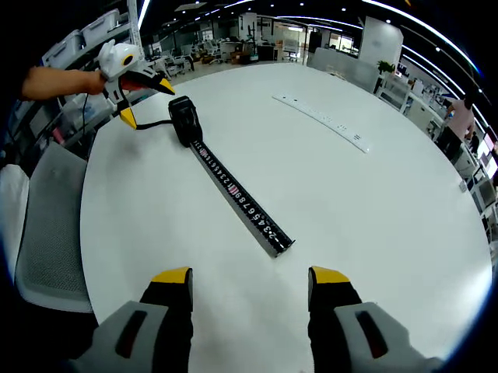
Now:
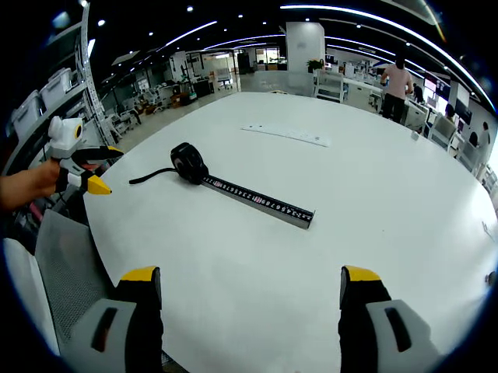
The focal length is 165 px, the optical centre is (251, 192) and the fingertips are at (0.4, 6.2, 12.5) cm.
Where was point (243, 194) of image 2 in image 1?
[222, 176]
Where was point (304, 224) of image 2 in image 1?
[271, 251]
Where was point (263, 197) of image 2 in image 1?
[240, 189]
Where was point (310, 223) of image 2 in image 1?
[280, 253]
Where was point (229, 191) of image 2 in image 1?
[209, 166]
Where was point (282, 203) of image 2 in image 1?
[258, 208]
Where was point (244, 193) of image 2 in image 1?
[223, 174]
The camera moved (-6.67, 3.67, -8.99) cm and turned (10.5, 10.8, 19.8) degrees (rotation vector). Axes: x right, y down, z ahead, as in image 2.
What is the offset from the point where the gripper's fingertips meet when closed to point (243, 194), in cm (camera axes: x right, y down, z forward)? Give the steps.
Match in image 1: (222, 176)
Lens distortion: small
Without the rotation = (222, 176) rotated by (-10.5, -10.8, -19.8) degrees = (190, 223)
Shift in x = 190 - 243 = -53 px
Pixels from centre = 190 - 251 = -61 px
Depth = (focal length * move right - pixels from centre * move ahead) / shift = (165 * (-6.67) - (-61) * (-8.99)) / (-53) = (-1100.55 - 548.39) / (-53) = -1648.94 / (-53) = 31.1 cm
Right of the camera = (x - centre x) * depth / focal length = (243 - 251) * 31.1 / 165 = -1.5 cm
Down from the camera = (y - centre y) * depth / focal length = (194 - 192) * 31.1 / 165 = 0.4 cm
Offset = (right, down, depth) - fingertips = (-1.5, 0.4, 31.1) - (0.4, 6.2, 12.5) = (-1.9, -5.8, 18.6) cm
Between the fingers? no
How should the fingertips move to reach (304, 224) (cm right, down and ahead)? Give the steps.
Match in image 1: (271, 251)
Lens distortion: small
Without the rotation = (271, 251) rotated by (-10.5, -10.8, -19.8) degrees = (266, 280)
Shift in y = 280 - 224 = 56 px
Pixels from centre = 280 - 192 = 88 px
Depth = (focal length * move down - pixels from centre * move ahead) / shift = (165 * 3.67 - 88 * (-8.99)) / 56 = (605.55 - (-791.12)) / 56 = 1396.67 / 56 = 24.9 cm
Right of the camera ~ 8.3 cm
Down from the camera ~ 5.2 cm
Offset = (right, down, depth) - fingertips = (8.3, 5.2, 24.9) - (0.4, 6.2, 12.5) = (7.9, -1.0, 12.4) cm
Between the fingers? no
